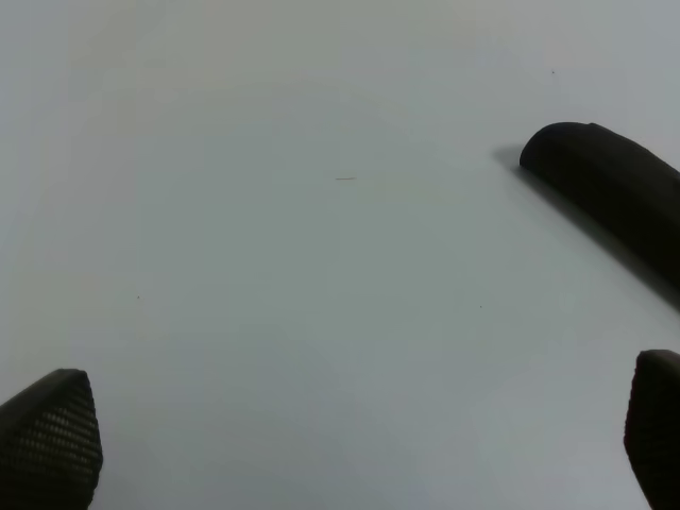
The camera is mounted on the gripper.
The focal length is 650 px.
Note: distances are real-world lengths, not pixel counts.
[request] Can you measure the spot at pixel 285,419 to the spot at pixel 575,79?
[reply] approximately 35.3 cm
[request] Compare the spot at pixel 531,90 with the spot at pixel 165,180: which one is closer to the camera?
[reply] the spot at pixel 165,180
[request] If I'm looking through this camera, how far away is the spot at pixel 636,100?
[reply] approximately 50.6 cm
